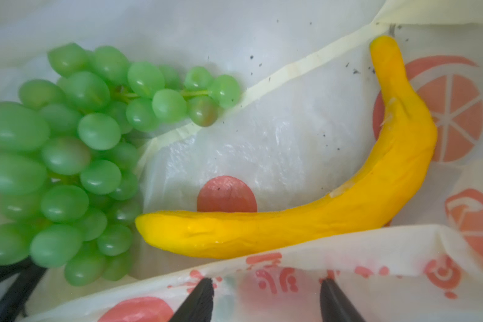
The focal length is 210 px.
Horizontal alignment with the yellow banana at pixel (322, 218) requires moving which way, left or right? right
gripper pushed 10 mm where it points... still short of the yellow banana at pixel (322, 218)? yep
